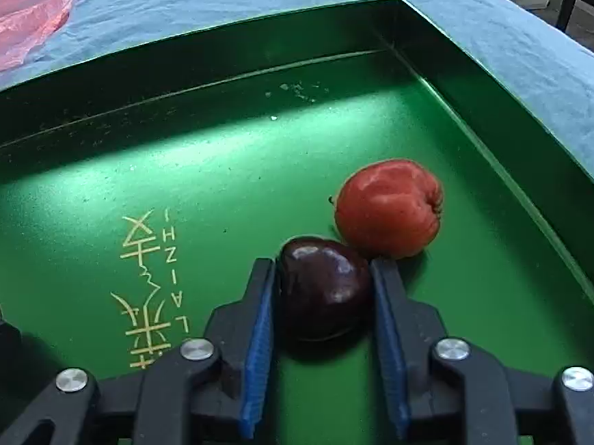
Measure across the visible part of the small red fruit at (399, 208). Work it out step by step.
Real size ≈ 3.2 cm
Edge pixels: (335, 201), (440, 213)
Apparent size = √((440 - 335)² + (213 - 201)²) = 106 px
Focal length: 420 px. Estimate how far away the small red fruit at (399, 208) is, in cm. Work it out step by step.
Distance from the camera = focal length · real size / apparent size = 420 · 3.2 / 106 = 12.7 cm
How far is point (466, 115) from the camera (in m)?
0.182
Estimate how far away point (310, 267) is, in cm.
10.9
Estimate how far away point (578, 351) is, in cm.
10.7
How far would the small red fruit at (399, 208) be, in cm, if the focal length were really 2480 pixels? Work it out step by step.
Distance from the camera = focal length · real size / apparent size = 2480 · 3.2 / 106 = 74.9 cm
